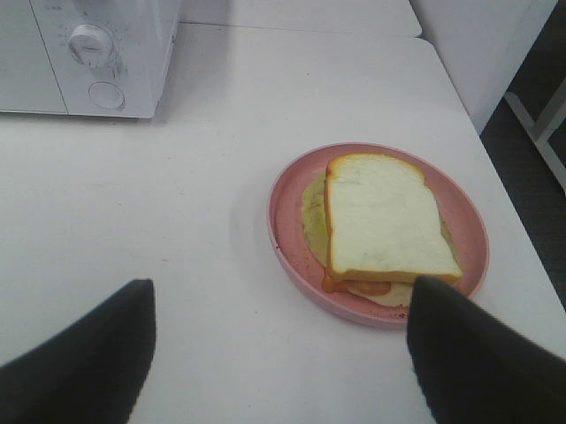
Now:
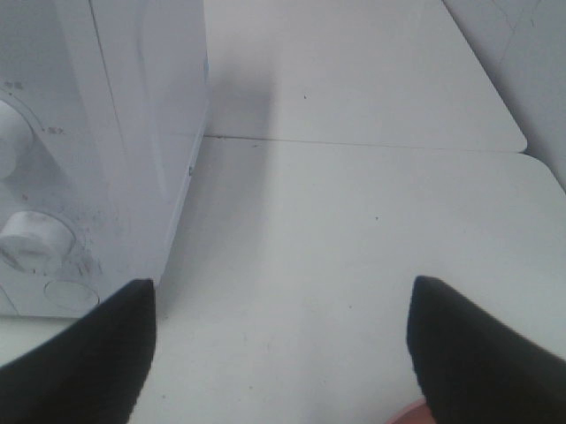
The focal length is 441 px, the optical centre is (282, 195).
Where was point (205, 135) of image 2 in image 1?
[181, 21]
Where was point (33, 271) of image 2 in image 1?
[89, 64]
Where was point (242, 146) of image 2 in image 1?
[210, 29]
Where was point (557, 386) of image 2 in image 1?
on the gripper
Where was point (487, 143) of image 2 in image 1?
[392, 31]
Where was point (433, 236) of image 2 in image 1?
[345, 85]
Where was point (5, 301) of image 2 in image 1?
[61, 102]
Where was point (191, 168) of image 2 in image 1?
[173, 37]
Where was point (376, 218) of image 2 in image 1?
[307, 75]
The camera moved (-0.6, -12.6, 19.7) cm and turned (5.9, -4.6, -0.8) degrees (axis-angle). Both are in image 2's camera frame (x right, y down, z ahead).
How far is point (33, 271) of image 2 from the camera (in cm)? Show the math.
Same point in image 1: (89, 64)
Lens distortion: small
Corrected for the turn = (89, 64) rotated by (-5.9, 4.6, 0.8) degrees = (135, 113)
Shift in y = 113 − 271 = -158 px
Pixels from centre = 113 − 195 = -82 px
Depth = (focal length × move down − pixels from centre × move ahead) / shift = (441 × (-12.6) − (-82) × 19.7) / (-158) = (-5556.6 − (-1615.4)) / (-158) = -3941.2 / (-158) = 24.9 cm
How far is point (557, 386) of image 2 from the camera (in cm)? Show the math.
Same point in image 1: it moves with the camera, so can't triangulate
Depth ≈ 6.9 cm
